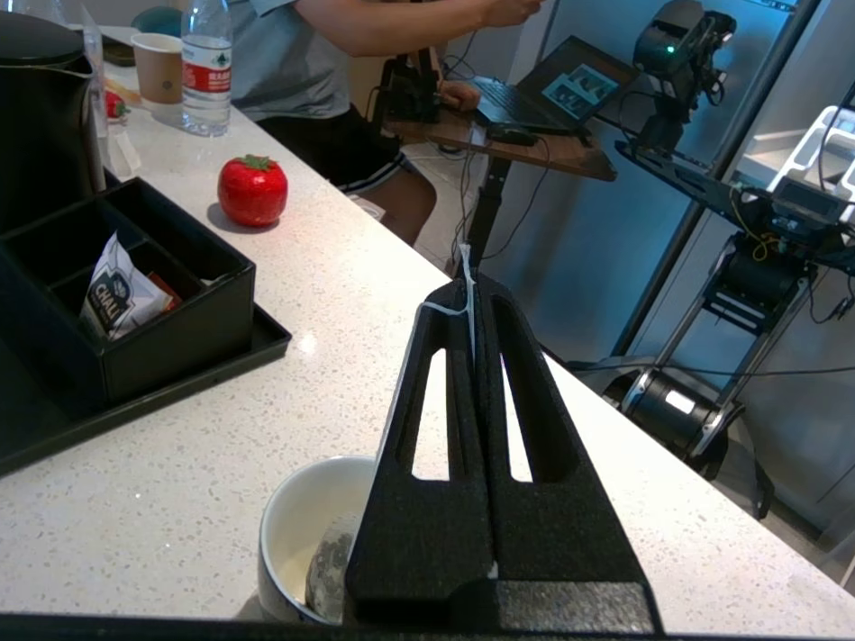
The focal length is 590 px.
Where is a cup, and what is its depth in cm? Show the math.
Position in the image: (156, 48)
Edge pixels: (157, 33), (157, 103)
Size in the image = 103 - 33 = 70 px
True size: about 9.2 cm
Depth = focal length * true size / size in the image = 590 * 9.2 / 70 = 77.5 cm
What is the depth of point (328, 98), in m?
1.300
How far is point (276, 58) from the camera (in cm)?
116.5
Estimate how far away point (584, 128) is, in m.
1.379
